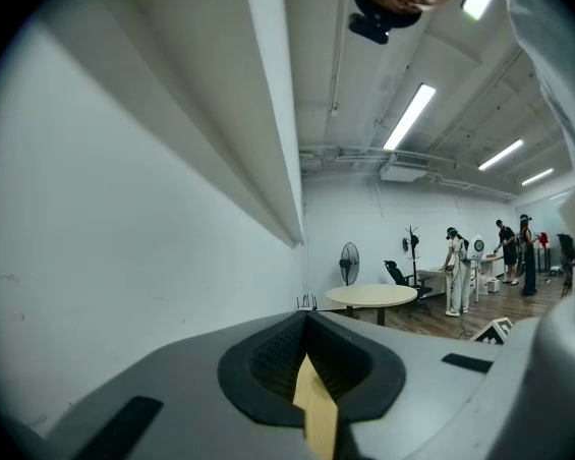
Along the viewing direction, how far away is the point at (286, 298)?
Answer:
about 1.46 m
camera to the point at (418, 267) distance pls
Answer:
about 2.71 m
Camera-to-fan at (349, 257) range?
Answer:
about 2.80 m
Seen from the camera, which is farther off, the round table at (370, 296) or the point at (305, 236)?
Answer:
the point at (305, 236)
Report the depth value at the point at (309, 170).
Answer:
about 3.46 m
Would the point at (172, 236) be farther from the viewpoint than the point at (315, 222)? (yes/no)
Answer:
no
